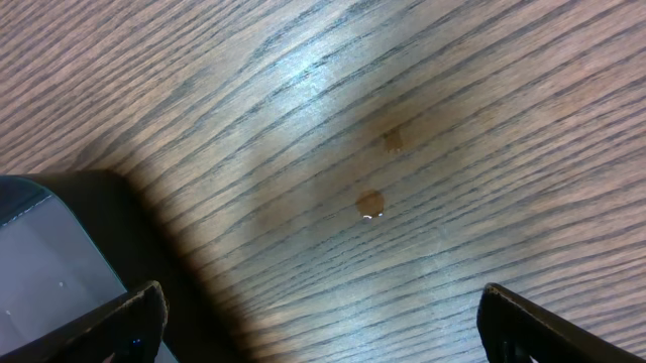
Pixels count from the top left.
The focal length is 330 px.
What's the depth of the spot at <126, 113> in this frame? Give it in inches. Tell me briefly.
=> I'd say 6.1 inches.
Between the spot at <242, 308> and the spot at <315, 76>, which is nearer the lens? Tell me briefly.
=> The spot at <315, 76>.
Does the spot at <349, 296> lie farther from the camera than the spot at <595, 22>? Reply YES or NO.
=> YES
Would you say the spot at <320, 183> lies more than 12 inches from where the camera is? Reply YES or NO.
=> NO
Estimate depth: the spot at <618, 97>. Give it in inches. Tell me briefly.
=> 5.1 inches, roughly.
